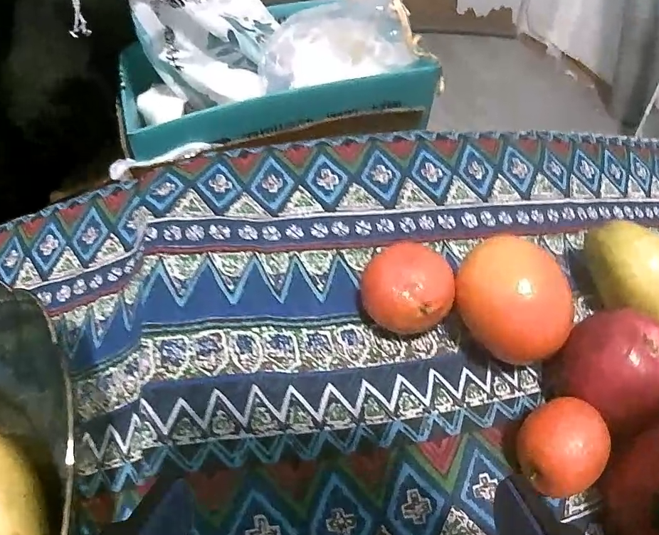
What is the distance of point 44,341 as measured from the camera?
0.18 m

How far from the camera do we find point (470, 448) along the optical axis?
18.9 centimetres

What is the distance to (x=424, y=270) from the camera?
20.2cm

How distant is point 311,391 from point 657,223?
13.05 inches

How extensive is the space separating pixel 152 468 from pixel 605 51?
1796mm

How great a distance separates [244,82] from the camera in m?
0.47

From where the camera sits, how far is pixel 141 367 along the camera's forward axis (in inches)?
7.35

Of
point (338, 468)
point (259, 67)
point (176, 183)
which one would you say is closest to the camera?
point (338, 468)

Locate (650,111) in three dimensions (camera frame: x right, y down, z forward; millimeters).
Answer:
(830, -471, 881)

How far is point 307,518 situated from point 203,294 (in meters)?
0.12

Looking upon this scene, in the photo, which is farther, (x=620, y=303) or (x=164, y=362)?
(x=620, y=303)

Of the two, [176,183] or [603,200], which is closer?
[176,183]

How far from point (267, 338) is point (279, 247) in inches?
2.50

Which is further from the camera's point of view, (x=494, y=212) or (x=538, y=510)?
(x=494, y=212)

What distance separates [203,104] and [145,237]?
294 millimetres

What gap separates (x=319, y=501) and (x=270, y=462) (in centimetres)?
2.7

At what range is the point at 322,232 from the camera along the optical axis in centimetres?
26.5

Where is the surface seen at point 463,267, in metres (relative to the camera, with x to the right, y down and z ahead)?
(0.065, -0.002, 0.207)

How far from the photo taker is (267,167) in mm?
288

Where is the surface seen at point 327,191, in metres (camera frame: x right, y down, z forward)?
(-0.001, -0.051, 0.285)

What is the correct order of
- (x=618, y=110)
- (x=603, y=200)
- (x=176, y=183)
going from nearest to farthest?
1. (x=176, y=183)
2. (x=603, y=200)
3. (x=618, y=110)

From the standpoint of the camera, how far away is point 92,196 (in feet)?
0.94

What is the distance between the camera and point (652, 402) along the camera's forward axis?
15.8cm
